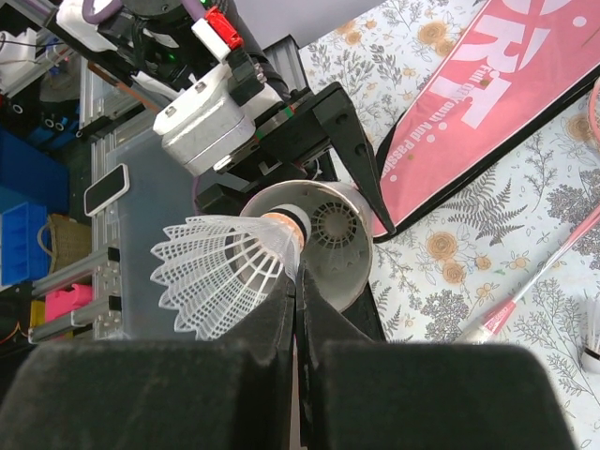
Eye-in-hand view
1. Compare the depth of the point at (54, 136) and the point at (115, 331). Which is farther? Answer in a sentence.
Of the point at (54, 136) and the point at (115, 331), the camera is farther from the point at (54, 136).
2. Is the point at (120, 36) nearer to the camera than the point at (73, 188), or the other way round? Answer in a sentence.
Of the point at (120, 36) and the point at (73, 188), the one nearer the lens is the point at (120, 36).
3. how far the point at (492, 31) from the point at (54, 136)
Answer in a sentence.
The real-world distance between the point at (492, 31) and the point at (54, 136) is approximately 255.5 cm.
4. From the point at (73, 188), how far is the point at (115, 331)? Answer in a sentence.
A string stretched from the point at (73, 188) to the point at (115, 331) would measure 185.3 cm.
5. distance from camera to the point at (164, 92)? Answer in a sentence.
The picture puts the point at (164, 92) at a depth of 51.3 cm.
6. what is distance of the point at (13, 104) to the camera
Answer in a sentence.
From the lens, the point at (13, 104) is about 199.7 cm away.
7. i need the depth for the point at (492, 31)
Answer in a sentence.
In camera coordinates, the point at (492, 31) has a depth of 55.8 cm.
